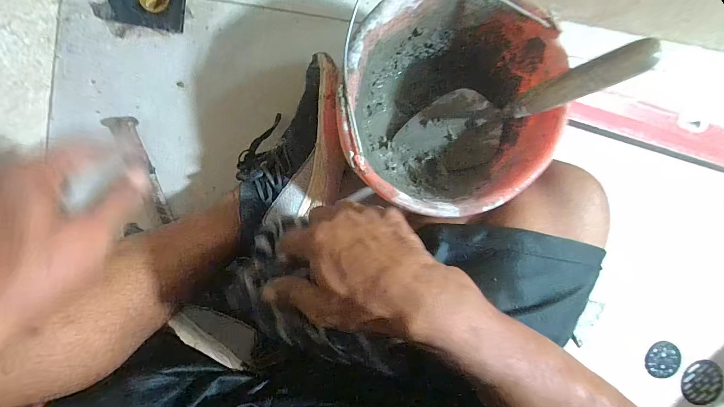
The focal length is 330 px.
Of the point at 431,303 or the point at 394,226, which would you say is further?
the point at 394,226

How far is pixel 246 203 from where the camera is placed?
15.83 inches

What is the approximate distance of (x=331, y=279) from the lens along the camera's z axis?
0.230 meters

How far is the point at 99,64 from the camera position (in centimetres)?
45.5

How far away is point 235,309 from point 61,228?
0.244m

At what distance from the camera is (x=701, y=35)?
0.455 m

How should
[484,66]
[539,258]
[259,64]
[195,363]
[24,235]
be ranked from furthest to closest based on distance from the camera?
[259,64]
[484,66]
[195,363]
[539,258]
[24,235]

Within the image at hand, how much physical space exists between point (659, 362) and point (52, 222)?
79.6 cm

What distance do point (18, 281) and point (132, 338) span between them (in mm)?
177

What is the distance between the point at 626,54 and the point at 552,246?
0.187 metres

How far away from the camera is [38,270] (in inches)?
6.93

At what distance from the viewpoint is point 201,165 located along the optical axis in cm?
47.0

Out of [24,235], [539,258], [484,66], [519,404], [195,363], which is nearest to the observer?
[24,235]

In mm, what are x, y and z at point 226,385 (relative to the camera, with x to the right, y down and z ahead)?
(-148, 199, 359)

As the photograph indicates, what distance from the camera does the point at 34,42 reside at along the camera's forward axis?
0.418 meters

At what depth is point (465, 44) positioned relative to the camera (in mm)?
405

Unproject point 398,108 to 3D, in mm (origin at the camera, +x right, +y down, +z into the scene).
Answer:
(50, -131, 454)

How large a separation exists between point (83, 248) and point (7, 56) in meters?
0.376

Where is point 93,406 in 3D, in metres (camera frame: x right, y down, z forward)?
(-0.237, 0.179, 0.289)

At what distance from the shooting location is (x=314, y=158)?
1.282ft

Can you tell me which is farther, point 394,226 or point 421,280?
point 394,226

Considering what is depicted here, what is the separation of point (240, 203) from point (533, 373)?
1.119 ft

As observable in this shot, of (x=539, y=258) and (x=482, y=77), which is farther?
(x=482, y=77)
